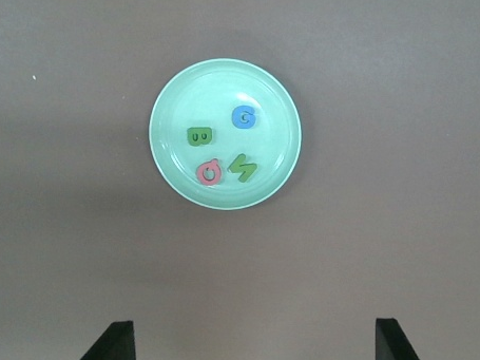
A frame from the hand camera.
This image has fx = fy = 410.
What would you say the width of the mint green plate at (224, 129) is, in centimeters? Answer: 19.9 cm
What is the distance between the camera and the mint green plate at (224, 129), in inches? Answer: 21.8 in
